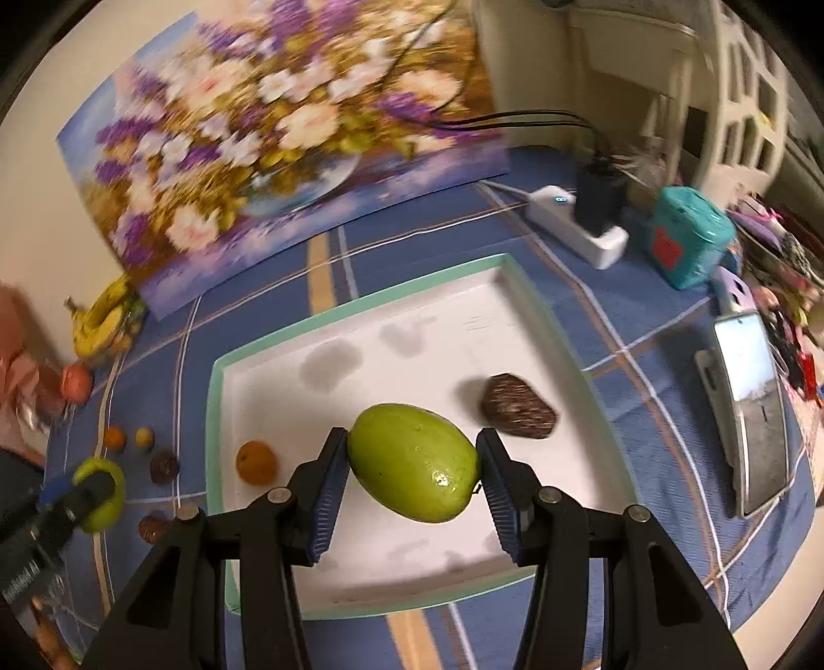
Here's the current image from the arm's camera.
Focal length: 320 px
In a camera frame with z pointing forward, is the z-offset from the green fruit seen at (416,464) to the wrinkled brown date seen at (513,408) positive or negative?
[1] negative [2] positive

[2]

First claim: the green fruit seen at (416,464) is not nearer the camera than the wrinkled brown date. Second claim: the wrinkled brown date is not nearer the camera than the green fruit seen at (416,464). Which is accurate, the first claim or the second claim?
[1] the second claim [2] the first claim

[1]

